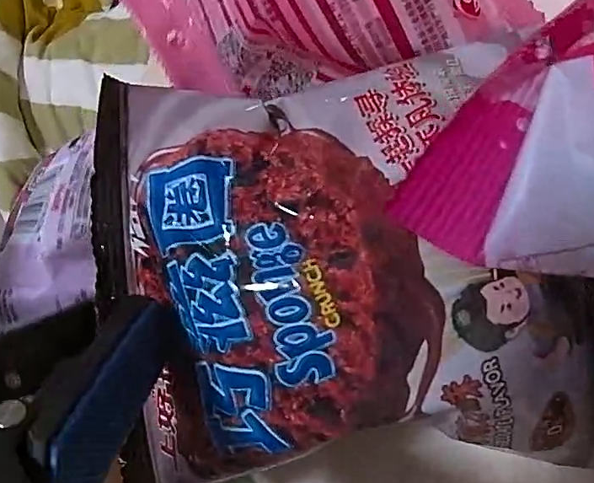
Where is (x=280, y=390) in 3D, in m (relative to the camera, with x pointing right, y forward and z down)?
(-0.004, 0.103, 0.030)

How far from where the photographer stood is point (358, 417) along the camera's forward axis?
99 millimetres

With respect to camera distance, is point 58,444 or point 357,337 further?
point 357,337

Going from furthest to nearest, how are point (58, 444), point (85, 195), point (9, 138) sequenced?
point (9, 138) → point (85, 195) → point (58, 444)

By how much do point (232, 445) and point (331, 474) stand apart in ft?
0.189

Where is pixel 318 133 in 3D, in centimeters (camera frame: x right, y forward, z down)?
(0.4, 10.7, -2.3)

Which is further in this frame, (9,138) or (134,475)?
(9,138)

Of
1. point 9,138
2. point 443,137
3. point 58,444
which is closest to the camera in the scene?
point 58,444

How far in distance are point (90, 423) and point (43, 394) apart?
1.0 cm

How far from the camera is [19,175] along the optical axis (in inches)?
27.37

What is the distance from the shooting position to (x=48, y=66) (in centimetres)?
69.9

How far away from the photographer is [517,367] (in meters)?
0.090

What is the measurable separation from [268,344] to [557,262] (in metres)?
0.057

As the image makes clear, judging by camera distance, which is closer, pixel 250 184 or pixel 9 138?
pixel 250 184

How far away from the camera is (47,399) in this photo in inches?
3.15

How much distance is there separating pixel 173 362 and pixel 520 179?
0.083m

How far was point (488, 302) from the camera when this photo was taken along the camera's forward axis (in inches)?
3.56

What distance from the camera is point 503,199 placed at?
8.0 centimetres

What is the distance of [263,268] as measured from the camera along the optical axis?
104mm

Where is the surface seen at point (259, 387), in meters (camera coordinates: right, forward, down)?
(-0.008, 0.105, 0.030)

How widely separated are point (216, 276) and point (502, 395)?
0.203 ft

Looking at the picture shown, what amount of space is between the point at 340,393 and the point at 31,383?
0.277ft

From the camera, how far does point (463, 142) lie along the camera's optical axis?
8.7cm
